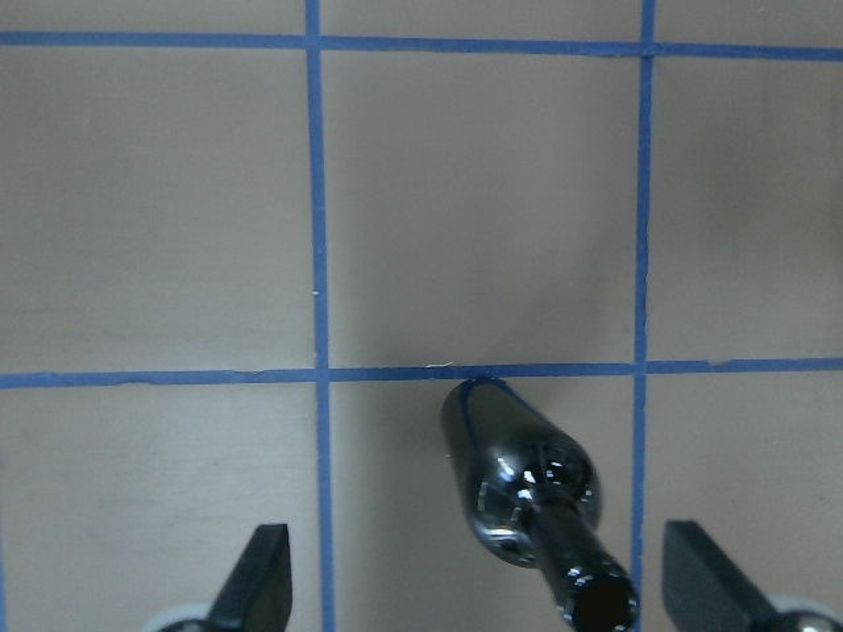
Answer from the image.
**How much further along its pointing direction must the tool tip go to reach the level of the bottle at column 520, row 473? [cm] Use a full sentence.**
Along the tool axis, the bottle at column 520, row 473 sits beyond the tool tip by 12.8 centimetres.

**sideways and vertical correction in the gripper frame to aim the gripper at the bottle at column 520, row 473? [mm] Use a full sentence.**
To line the gripper up with the bottle at column 520, row 473 in its own frame, it should move 33 millimetres to the right and 30 millimetres down.

